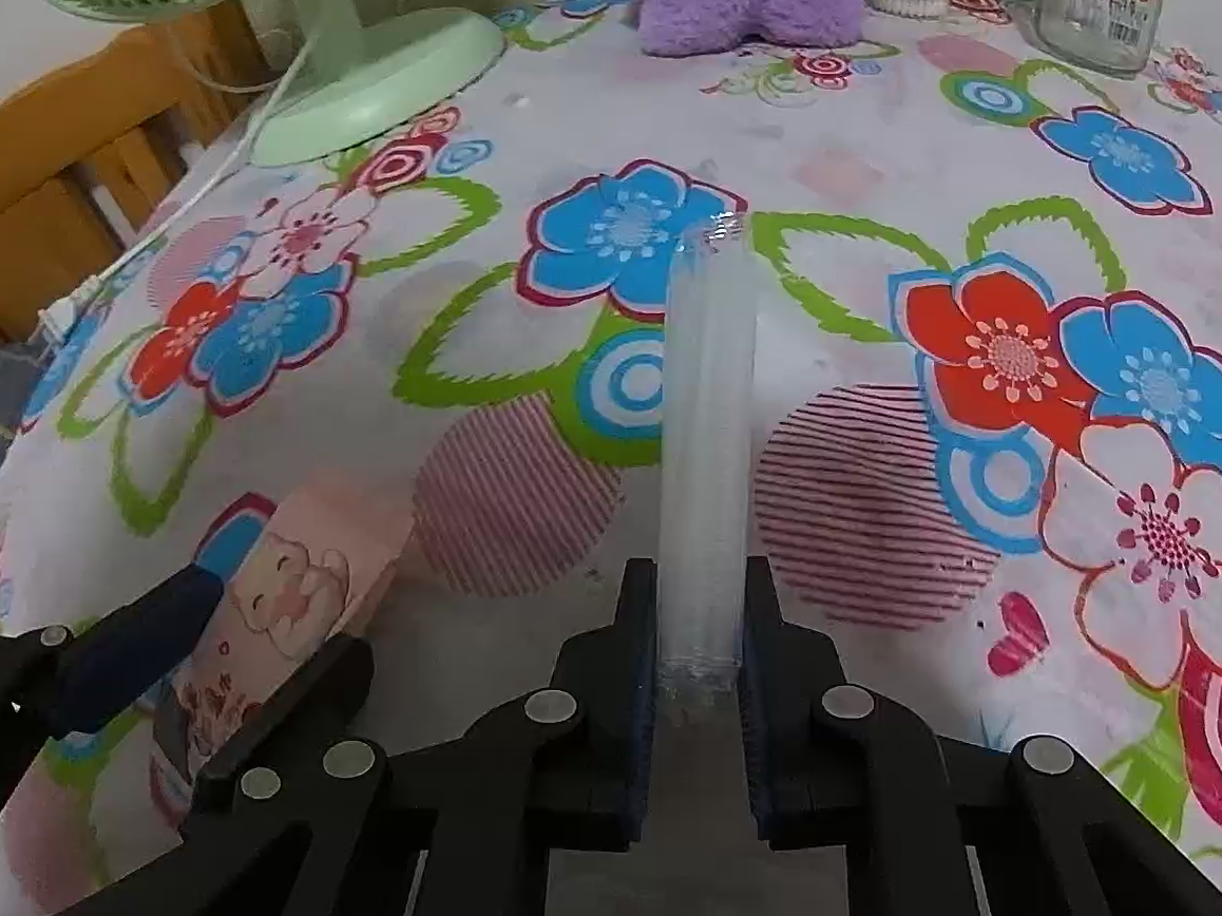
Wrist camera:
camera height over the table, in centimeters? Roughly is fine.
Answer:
The camera is at 13cm.
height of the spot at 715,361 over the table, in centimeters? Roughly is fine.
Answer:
Its height is 4cm.
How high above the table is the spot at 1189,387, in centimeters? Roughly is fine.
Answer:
Its height is 0cm.
